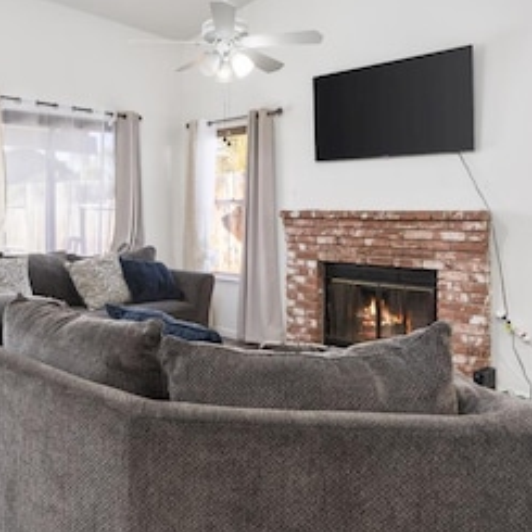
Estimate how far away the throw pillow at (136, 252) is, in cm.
500.6
